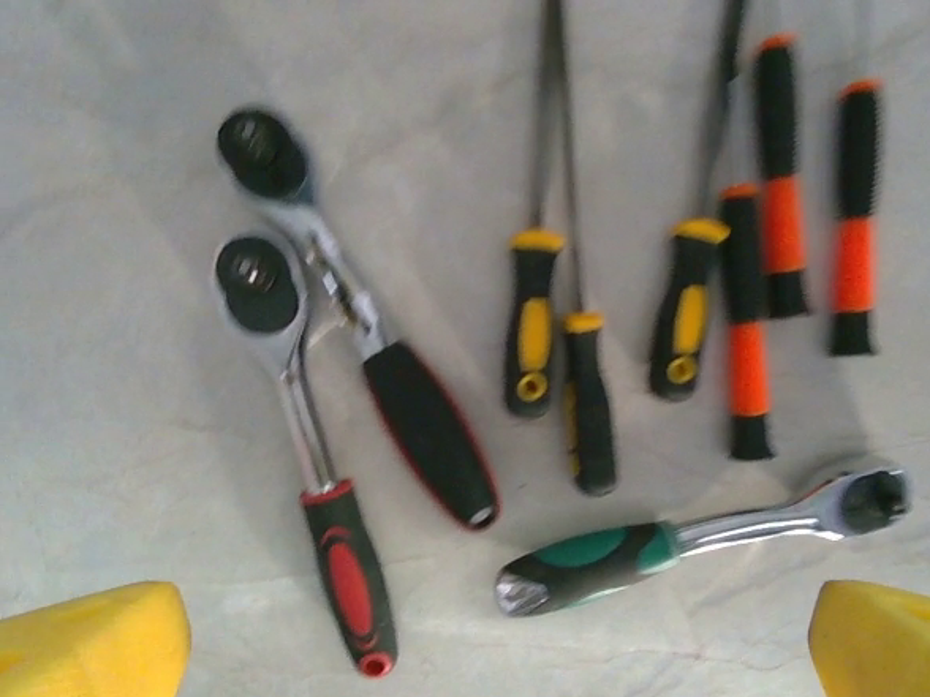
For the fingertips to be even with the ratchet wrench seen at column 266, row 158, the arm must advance 12.4 centimeters.
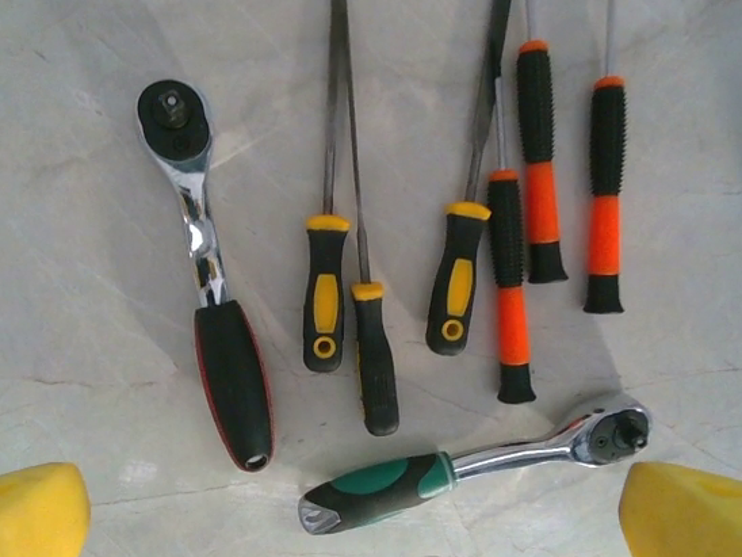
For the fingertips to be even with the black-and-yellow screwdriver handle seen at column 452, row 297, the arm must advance 11.8 centimeters.
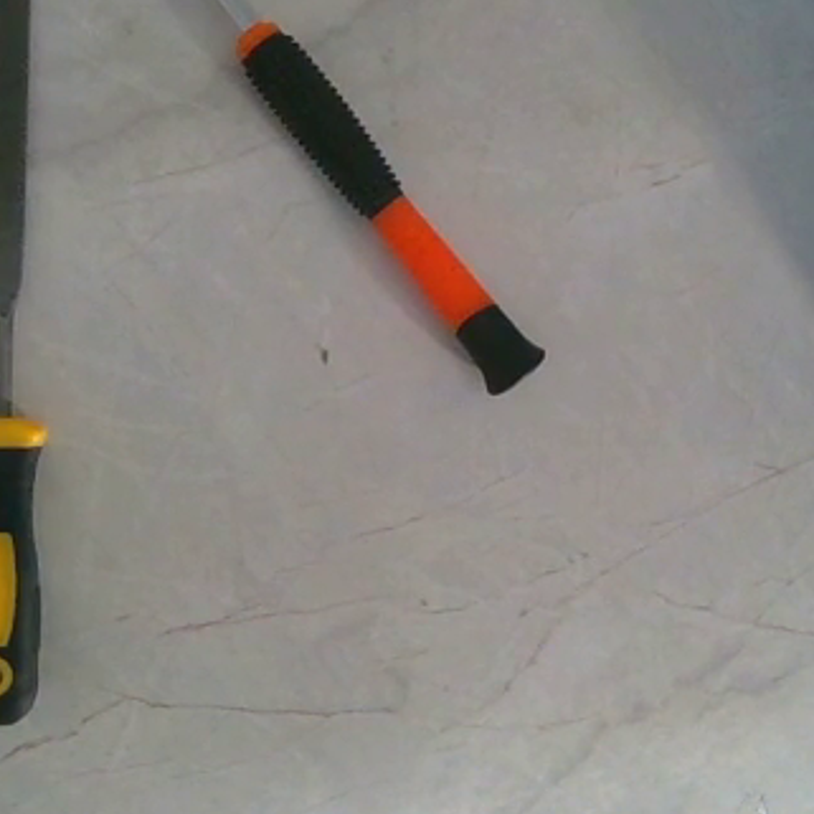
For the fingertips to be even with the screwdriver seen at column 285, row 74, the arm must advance 14.8 centimeters.
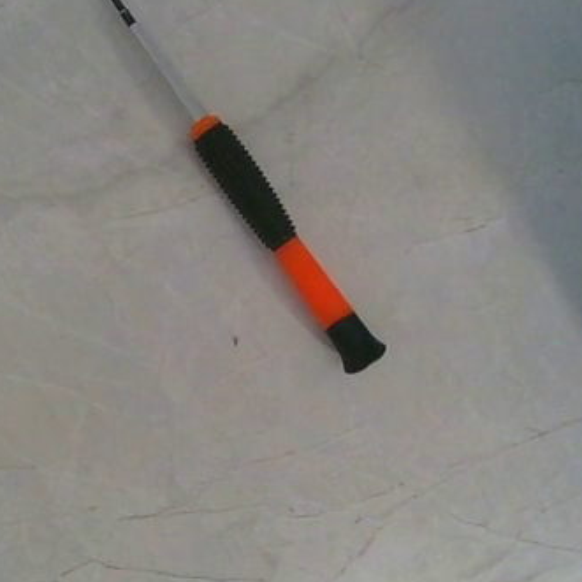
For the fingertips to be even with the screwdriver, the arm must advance 14.7 centimeters.
